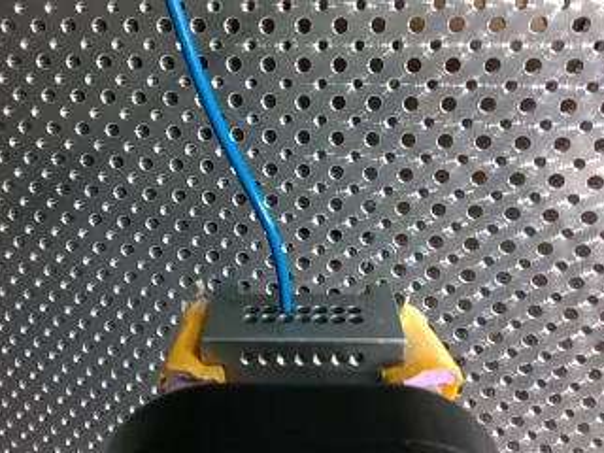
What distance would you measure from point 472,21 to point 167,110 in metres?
0.178

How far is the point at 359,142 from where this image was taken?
0.327 metres

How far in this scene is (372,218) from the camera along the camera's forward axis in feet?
1.117

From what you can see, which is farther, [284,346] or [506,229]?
[506,229]

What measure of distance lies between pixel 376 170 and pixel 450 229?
55 mm

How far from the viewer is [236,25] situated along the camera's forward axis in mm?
321

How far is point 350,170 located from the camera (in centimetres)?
33.3

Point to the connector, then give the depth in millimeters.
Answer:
[304, 335], 114 millimeters

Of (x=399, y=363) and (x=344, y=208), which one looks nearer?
(x=399, y=363)

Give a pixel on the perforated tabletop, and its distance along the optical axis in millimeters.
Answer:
(536, 153), 311 millimeters

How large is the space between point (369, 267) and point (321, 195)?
0.182 feet

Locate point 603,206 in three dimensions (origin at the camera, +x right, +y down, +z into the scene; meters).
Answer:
(0.164, -0.011, 0.314)

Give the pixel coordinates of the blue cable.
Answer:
(218, 123)

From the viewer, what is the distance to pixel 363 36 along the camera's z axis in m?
0.308

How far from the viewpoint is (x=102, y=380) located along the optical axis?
42.2 cm

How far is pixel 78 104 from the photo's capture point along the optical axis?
0.351 m

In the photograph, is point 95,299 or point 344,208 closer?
point 344,208

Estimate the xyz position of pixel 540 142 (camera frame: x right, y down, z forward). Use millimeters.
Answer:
(128, -45, 309)

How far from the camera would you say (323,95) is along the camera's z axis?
32.2cm
